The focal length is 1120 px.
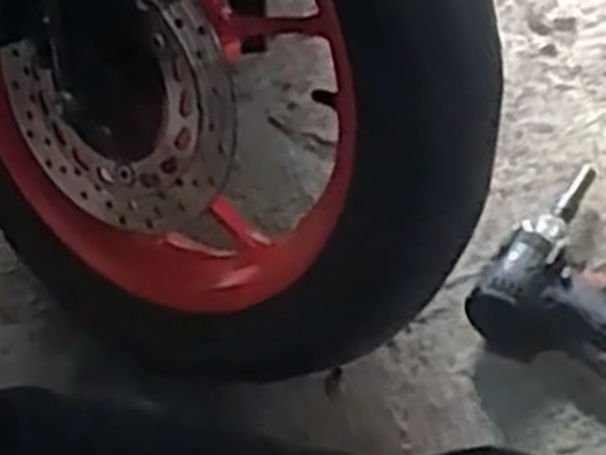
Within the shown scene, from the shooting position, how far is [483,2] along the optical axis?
2.158 feet

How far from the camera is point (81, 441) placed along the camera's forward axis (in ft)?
1.170

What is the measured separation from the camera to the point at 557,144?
1.128m

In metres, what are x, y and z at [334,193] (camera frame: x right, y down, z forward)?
(0.022, -0.024, 0.787)

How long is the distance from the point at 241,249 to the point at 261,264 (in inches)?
0.92

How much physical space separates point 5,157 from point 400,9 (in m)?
0.379

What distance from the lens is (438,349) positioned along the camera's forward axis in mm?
976

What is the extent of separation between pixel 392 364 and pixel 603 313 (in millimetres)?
179

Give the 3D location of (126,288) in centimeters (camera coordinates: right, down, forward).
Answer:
(-14.2, 4.9, 89.6)

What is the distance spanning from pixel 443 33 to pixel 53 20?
0.273 meters

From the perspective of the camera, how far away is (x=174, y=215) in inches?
31.76

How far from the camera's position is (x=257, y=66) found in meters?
1.210

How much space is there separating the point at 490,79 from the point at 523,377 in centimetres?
34.9

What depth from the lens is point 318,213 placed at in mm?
792

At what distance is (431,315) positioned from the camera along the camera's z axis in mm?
988

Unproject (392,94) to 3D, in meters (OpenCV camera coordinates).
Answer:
(0.056, -0.085, 0.718)

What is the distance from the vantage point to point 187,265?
878 millimetres
